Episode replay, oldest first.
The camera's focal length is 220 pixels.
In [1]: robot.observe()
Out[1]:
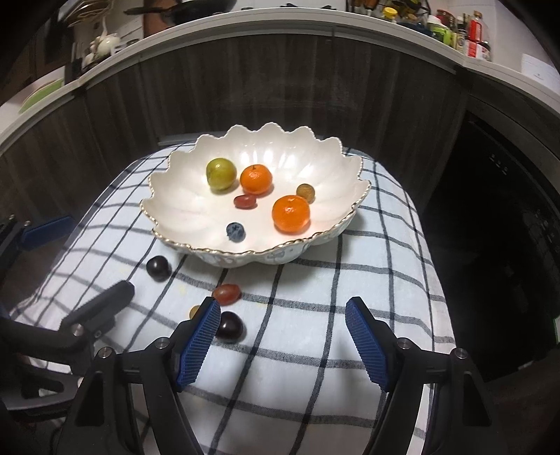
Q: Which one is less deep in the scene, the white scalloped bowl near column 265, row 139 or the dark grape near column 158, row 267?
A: The dark grape is nearer.
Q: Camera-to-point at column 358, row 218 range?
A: 11.2 inches from the camera.
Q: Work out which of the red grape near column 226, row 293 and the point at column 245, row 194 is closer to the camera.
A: Going with the red grape near column 226, row 293.
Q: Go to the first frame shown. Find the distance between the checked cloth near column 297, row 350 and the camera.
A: 6.9 inches or so.
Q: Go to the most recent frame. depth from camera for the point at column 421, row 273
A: It's 9.0 inches away.
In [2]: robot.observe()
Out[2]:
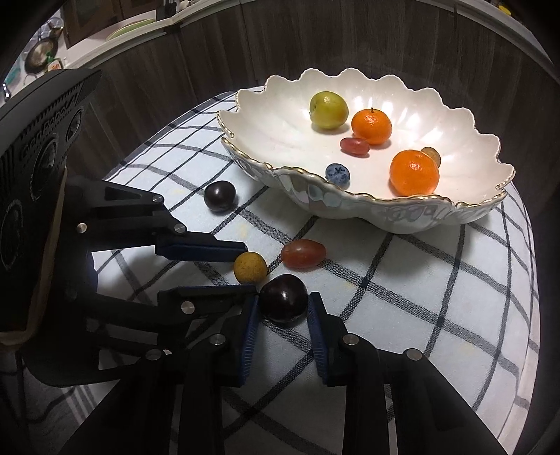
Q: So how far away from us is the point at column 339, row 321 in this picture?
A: The depth is 3.7 inches.
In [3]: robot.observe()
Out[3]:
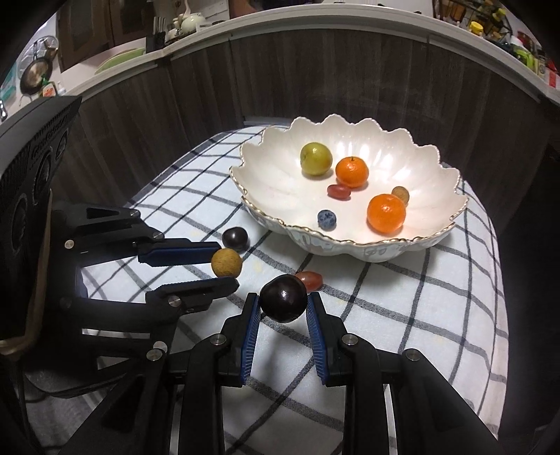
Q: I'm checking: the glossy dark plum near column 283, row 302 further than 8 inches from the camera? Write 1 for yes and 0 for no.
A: 0
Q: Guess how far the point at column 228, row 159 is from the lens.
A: Roughly 14.7 inches from the viewpoint.
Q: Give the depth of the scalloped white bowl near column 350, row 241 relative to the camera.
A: Close to 6.2 inches.
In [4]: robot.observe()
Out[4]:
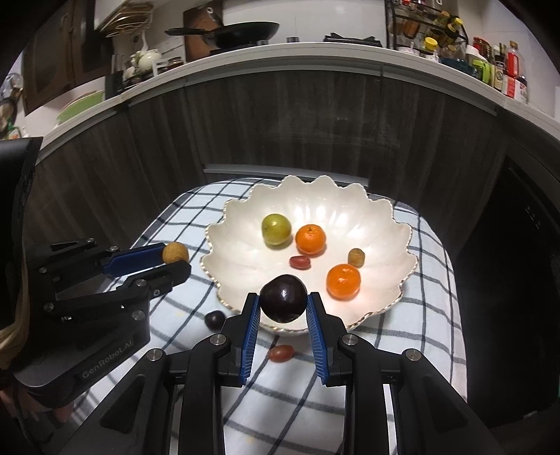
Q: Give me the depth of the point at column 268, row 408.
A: The depth is 7.1 inches.
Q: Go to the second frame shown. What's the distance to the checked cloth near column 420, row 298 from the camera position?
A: Looks like 4.7 inches.
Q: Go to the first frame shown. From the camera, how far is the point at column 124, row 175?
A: 14.4 inches from the camera.
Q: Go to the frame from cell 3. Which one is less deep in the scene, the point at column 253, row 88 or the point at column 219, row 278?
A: The point at column 219, row 278 is closer.
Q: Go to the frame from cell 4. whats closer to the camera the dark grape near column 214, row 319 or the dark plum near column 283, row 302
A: the dark plum
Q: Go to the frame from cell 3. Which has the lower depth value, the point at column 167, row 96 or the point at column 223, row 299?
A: The point at column 223, row 299 is nearer.
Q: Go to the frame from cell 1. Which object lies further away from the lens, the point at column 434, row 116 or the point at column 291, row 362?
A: The point at column 434, row 116 is the farther one.
